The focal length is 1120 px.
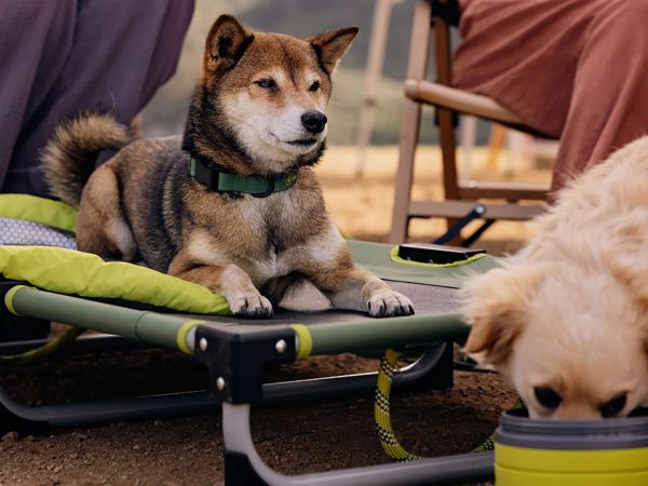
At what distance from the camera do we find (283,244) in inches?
117

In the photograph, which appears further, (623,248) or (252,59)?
(252,59)

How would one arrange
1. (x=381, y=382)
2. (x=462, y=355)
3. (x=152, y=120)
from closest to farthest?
(x=381, y=382)
(x=462, y=355)
(x=152, y=120)

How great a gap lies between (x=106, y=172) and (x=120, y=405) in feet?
2.81

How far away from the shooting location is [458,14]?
4894mm

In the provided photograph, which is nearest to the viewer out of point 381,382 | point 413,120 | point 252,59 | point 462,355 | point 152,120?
point 381,382

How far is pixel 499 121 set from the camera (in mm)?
4278

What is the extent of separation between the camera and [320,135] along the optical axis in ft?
9.56

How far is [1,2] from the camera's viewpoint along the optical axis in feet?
13.0

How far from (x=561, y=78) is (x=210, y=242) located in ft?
5.48

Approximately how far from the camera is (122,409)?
3.02 meters

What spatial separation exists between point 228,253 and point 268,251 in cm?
11

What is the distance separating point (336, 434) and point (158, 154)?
1059 millimetres

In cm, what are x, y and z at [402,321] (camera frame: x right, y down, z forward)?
(16, 16, 236)

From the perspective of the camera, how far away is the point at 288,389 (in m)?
3.17

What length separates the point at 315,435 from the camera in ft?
9.84

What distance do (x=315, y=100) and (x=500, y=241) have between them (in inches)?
157

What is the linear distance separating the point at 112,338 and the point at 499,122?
1671 millimetres

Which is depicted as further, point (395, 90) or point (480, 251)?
point (395, 90)

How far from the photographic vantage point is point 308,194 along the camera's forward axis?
9.98ft

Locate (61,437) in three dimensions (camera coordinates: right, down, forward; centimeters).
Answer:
(-70, 52, 296)

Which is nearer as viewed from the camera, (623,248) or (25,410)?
(623,248)

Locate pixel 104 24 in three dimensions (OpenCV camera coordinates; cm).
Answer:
(-82, -82, 418)
